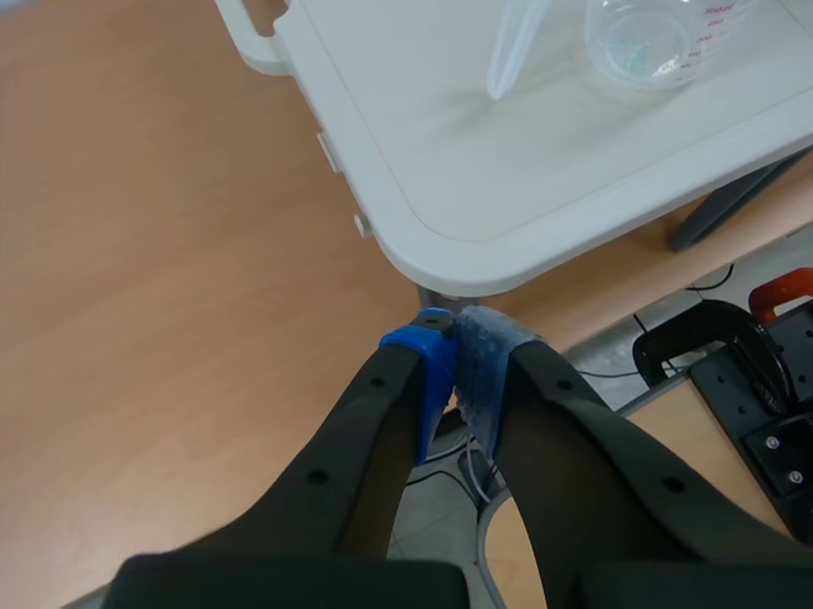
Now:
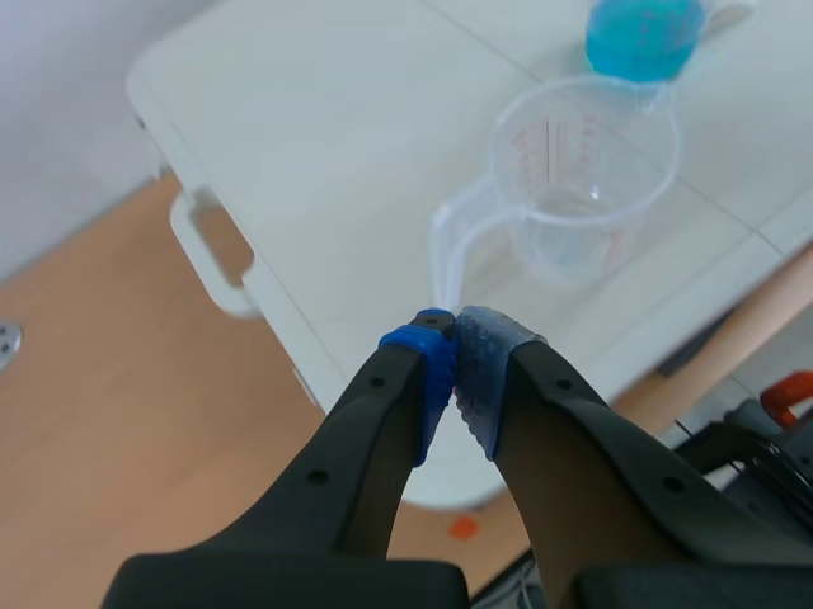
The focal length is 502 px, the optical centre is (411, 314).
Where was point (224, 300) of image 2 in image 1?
[249, 48]
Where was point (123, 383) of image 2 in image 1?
[109, 162]
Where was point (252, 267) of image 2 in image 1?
[286, 10]
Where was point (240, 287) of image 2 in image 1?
[270, 35]
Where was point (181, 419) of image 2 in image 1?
[169, 208]
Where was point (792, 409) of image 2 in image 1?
[777, 308]
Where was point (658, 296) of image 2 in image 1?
[724, 122]
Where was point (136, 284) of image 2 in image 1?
[130, 58]
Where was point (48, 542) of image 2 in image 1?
[22, 305]
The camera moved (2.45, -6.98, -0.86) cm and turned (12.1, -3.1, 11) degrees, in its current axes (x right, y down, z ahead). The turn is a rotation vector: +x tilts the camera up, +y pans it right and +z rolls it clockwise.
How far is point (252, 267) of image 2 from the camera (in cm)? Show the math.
Same point in image 1: (286, 10)
Lens distortion: small
Corrected for the turn = (286, 10) rotated by (-12.1, 3.1, -11) degrees = (284, 166)
Shift in y = 166 - 267 = -101 px
Pixels from centre = 166 - 314 = -148 px
Depth = (focal length * move down - pixels from centre * move ahead) / shift = (502 * (-6.98) - (-148) * (-0.86)) / (-101) = (-3503.96 - 127.28) / (-101) = -3631.24 / (-101) = 36.0 cm
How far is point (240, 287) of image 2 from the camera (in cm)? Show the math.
Same point in image 1: (270, 35)
Lens distortion: small
Corrected for the turn = (270, 35) rotated by (-12.1, 3.1, -11) degrees = (273, 189)
Shift in y = 189 - 287 = -98 px
Pixels from centre = 189 - 314 = -125 px
Depth = (focal length * move down - pixels from centre * move ahead) / shift = (502 * (-6.98) - (-125) * (-0.86)) / (-98) = (-3503.96 - 107.5) / (-98) = -3611.46 / (-98) = 36.9 cm
